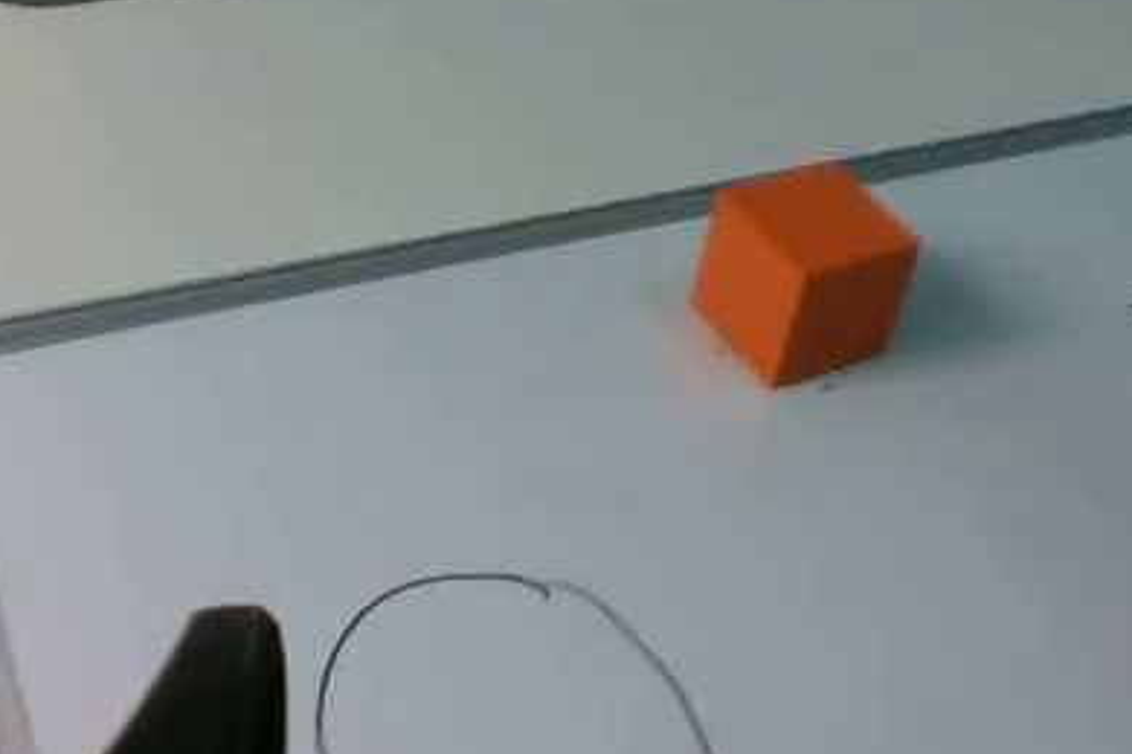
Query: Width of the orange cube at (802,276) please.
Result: Probably around 0.079 m.
